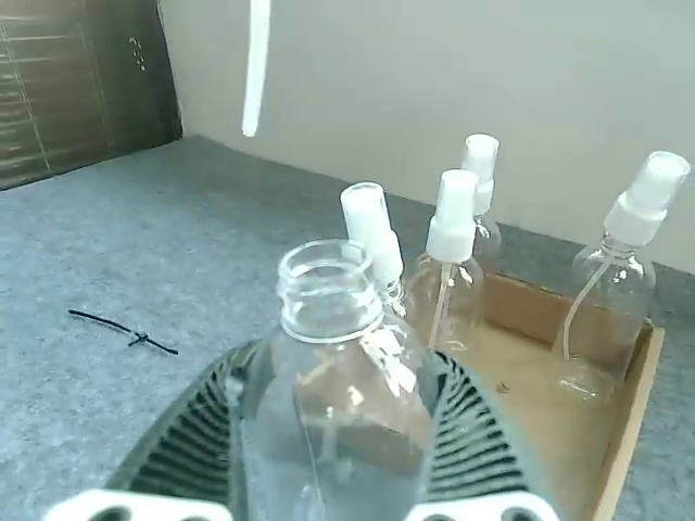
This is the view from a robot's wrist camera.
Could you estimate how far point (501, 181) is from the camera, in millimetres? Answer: I'd estimate 481 mm.
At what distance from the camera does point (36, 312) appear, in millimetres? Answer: The camera is 379 mm from point (36, 312).
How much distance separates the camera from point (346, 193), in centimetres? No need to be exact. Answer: Approximately 20 cm.
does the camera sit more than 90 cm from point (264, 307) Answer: No
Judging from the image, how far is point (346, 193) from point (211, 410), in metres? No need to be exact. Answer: It's about 0.12 m.
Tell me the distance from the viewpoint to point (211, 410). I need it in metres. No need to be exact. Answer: Roughly 0.10 m from the viewpoint.
